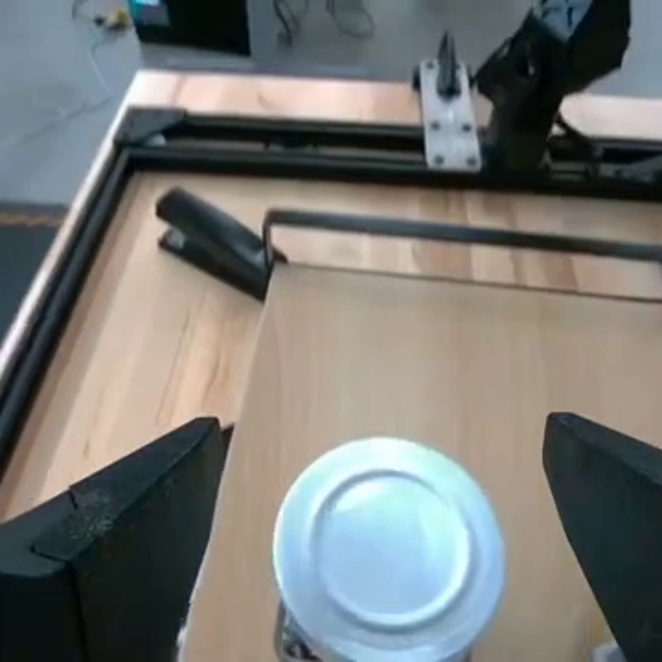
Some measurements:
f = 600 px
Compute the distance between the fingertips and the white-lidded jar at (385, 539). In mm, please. About 20 mm
